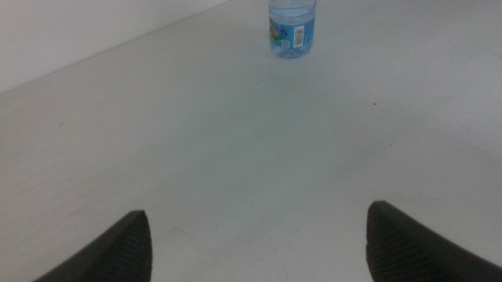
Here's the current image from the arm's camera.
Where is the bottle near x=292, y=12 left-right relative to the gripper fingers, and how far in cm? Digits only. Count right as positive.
5.2
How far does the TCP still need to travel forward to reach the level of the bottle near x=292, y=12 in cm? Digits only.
40.6
